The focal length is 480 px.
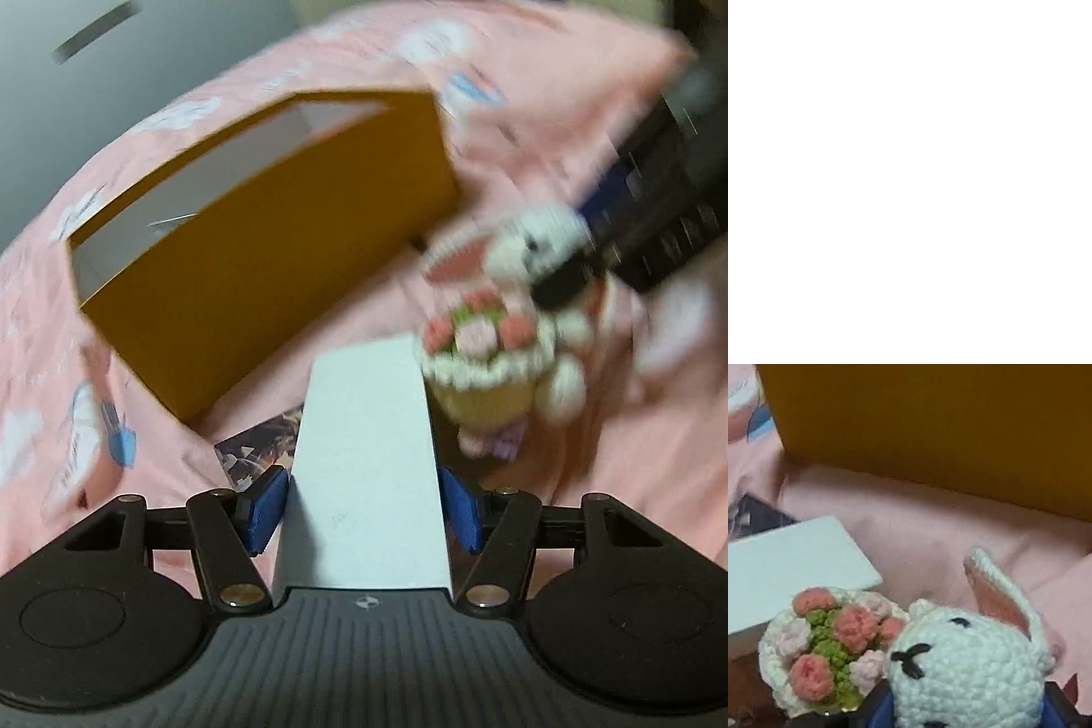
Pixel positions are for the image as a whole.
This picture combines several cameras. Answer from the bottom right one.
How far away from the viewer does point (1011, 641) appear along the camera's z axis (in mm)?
129

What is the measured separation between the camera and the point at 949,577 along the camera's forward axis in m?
0.270

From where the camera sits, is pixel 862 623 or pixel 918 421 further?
pixel 918 421

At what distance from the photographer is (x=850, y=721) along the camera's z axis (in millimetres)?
100

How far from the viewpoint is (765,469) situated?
1.100 feet

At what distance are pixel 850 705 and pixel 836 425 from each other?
20.6 centimetres

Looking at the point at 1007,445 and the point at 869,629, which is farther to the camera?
the point at 1007,445

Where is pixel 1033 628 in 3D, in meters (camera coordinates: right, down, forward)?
(0.037, 0.025, 0.141)

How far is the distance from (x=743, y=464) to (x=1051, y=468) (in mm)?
225

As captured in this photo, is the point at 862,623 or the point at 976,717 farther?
the point at 862,623

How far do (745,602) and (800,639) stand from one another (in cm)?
5.6

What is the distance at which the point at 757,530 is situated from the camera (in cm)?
27.7

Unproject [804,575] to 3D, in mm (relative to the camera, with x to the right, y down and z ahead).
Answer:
(-46, 12, 209)

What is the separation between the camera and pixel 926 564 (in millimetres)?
277

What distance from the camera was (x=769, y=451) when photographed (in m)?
0.346

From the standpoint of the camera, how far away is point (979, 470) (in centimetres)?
28.2

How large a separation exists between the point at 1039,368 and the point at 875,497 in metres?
0.136
